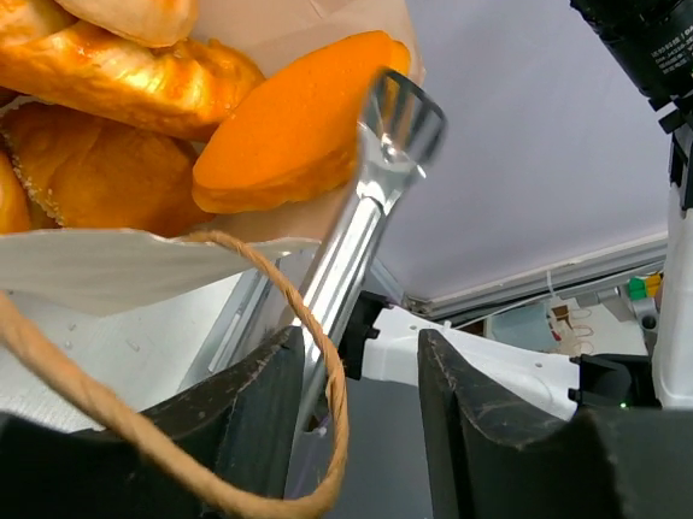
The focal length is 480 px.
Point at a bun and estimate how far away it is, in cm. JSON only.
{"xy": [98, 172], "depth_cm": 26.0}
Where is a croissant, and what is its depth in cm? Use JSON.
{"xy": [177, 90], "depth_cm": 22.6}
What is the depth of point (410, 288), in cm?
85.0
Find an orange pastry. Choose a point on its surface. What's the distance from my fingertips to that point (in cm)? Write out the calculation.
Where the fingertips would meet: pixel (359, 338), depth: about 14.9 cm
Orange pastry: pixel (285, 148), depth: about 24.0 cm
Ahead = object depth - fingertip depth = 24.0 - 14.9 = 9.1 cm
Right of the fingertips: about -4.1 cm
Down from the fingertips: about -8.6 cm
Straight-line distance = sqrt(ahead^2 + right^2 + down^2) = sqrt(9.1^2 + (-4.1)^2 + (-8.6)^2) = 13.2 cm
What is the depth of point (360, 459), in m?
0.624
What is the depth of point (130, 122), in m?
0.228
